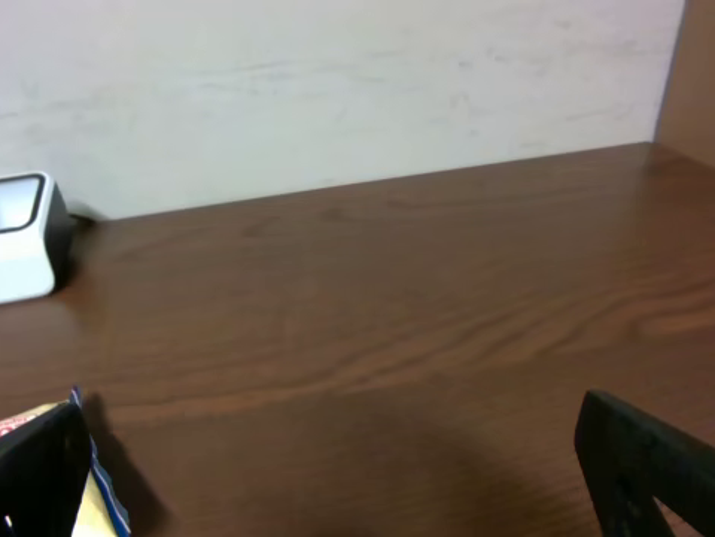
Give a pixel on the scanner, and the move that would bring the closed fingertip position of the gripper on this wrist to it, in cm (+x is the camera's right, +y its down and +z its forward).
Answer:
[0, 237], offset (-31.5, -6.2, 31.6)

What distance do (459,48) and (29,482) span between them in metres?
0.593

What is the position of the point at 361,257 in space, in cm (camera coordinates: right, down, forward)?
(0.3, -1.1, 46.6)

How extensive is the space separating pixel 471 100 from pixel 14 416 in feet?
1.835

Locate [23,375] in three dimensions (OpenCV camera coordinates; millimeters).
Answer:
(-255, 81, 349)

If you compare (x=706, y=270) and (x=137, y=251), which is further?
(x=137, y=251)

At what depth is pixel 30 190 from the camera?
1.507 feet

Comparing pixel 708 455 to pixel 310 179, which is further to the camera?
pixel 310 179

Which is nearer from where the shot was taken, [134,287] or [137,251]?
[134,287]

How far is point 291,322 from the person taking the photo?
15.19 inches

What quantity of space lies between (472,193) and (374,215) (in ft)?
0.403

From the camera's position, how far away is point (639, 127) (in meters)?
0.662

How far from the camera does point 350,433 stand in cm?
29.2

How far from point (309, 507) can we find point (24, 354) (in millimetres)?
275

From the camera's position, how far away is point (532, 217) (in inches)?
20.16

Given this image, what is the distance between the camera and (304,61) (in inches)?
21.05

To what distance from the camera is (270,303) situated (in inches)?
16.12

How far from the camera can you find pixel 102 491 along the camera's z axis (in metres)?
0.239
